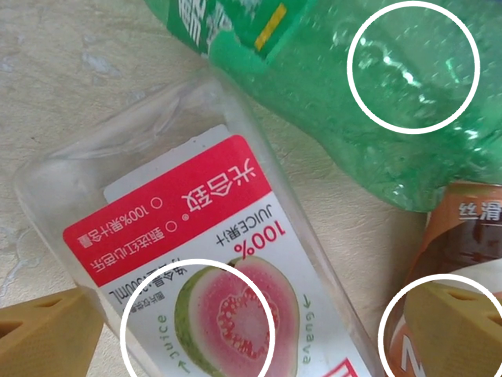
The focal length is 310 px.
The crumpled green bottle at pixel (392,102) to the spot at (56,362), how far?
10.6 cm
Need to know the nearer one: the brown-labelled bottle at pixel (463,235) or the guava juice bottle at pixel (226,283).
The guava juice bottle
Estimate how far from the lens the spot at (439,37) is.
6.9 cm
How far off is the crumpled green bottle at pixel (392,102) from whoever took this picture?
7.6 cm
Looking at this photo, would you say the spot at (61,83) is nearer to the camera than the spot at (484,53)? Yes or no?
No
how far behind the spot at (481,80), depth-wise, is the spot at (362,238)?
6.3 cm
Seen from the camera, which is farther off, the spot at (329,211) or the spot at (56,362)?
The spot at (329,211)
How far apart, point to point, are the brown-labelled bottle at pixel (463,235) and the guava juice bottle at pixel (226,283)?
9.0 cm
